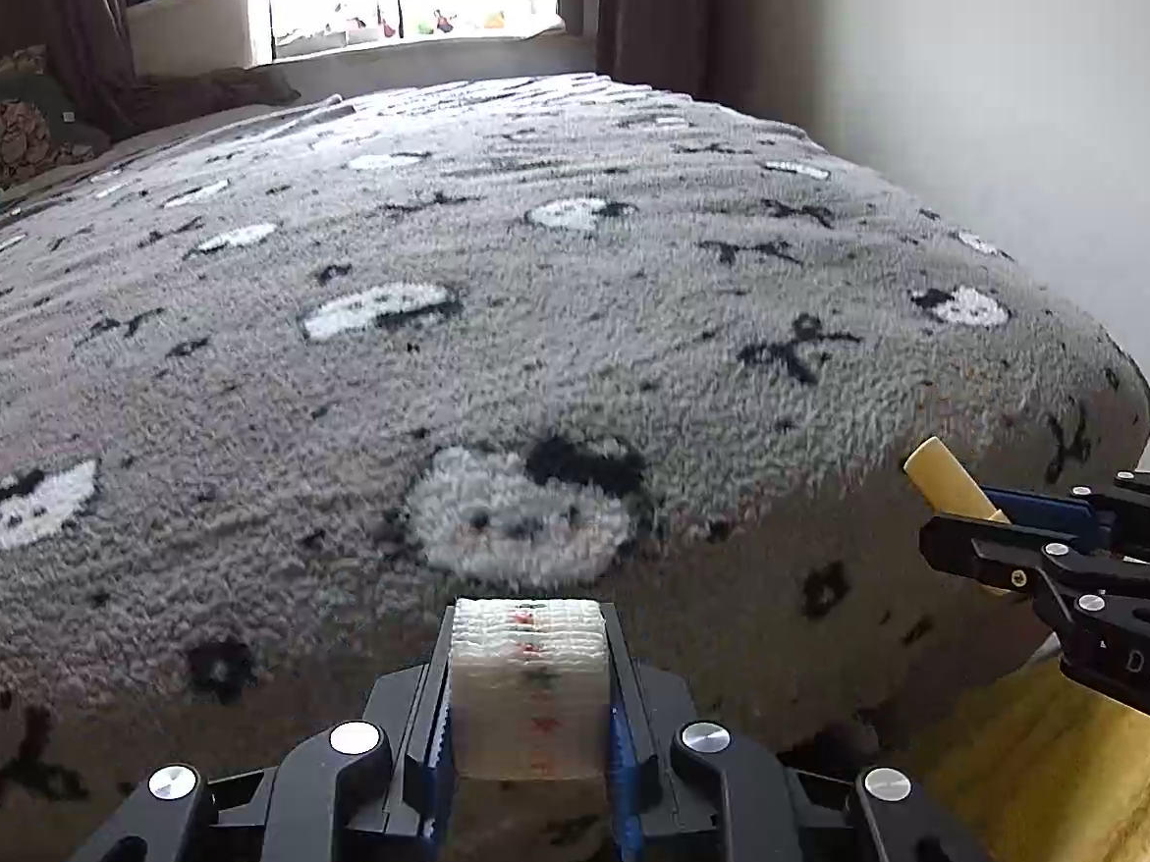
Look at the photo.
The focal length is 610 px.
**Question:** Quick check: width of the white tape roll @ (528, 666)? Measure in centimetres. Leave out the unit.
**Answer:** 2.5

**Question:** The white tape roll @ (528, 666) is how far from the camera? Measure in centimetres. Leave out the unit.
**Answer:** 8.9

